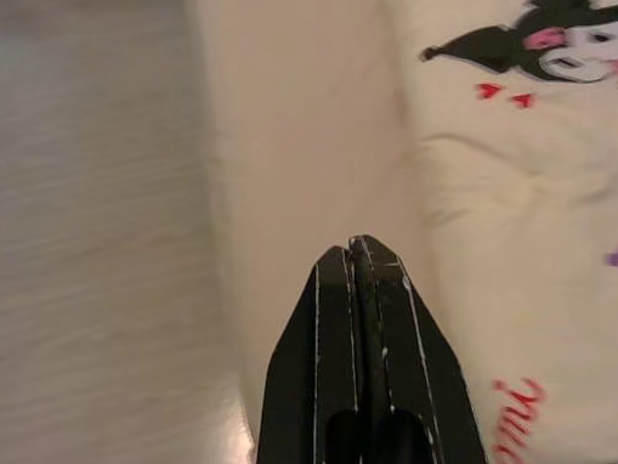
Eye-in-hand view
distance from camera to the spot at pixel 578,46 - 504 mm.
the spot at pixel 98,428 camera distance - 884 mm.
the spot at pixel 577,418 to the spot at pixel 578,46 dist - 381 mm.
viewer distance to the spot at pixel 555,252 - 407 mm.
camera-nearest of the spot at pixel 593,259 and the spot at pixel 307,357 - The spot at pixel 307,357.
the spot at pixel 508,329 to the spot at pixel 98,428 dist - 773 mm.
